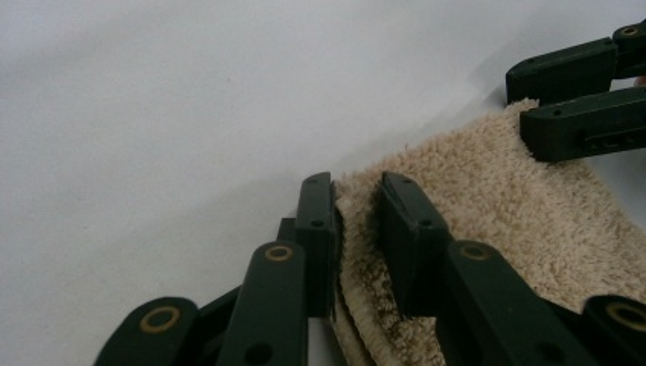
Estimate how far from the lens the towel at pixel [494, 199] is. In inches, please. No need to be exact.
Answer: 4
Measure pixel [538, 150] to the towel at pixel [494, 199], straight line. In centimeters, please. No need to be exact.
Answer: 3
